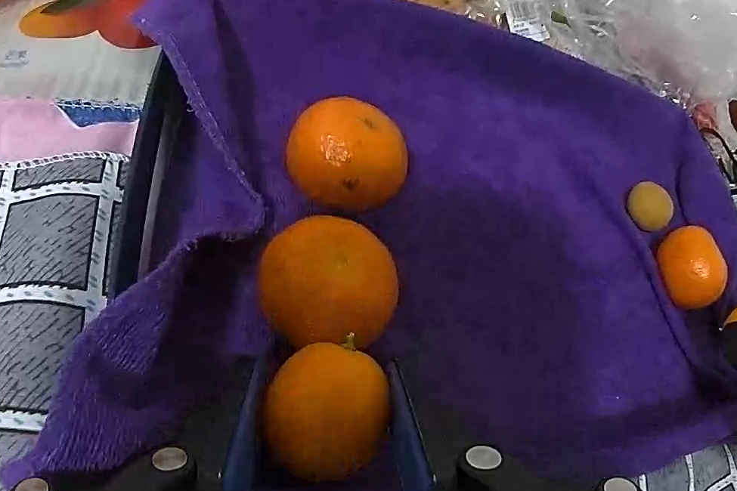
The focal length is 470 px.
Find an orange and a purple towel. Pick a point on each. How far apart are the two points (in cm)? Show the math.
Orange: pixel (325, 278), depth ≈ 12.1 cm
Purple towel: pixel (535, 316), depth ≈ 17.0 cm
Offset across the image ≈ 8.5 cm
Depth offset = 17.0 - 12.1 = 4.9 cm
Straight-line distance = √(offset across the image² + depth offset²) = √(8.5² + 4.9²) = 9.8 cm
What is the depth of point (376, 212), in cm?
17.1
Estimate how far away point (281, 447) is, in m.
0.103
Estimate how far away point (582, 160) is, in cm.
22.3
